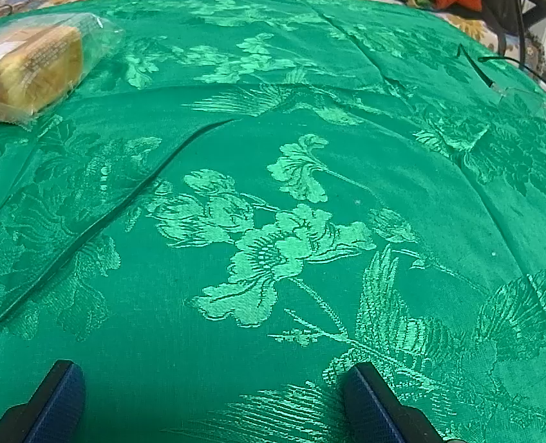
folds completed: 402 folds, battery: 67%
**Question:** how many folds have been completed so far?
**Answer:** 402 folds have been completed so far.

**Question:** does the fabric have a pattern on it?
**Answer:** yes, it does

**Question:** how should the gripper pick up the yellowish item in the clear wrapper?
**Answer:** grip it gently around the sides so the contents don't get squashed and the wrapper doesn't tear.

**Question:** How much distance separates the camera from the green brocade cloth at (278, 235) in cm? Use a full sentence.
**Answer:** The camera sees the green brocade cloth at (278, 235) at a depth of 15.6 cm.

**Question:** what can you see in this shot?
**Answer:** a shiny green cloth with a floral design, a yellowish item in clear plastic, some dark cords or straps at the top right, and two dark gripper tips at the bottom.

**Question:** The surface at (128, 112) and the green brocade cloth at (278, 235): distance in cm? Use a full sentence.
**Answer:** The 3D distance between the surface at (128, 112) and the green brocade cloth at (278, 235) comes to 12.3 cm.

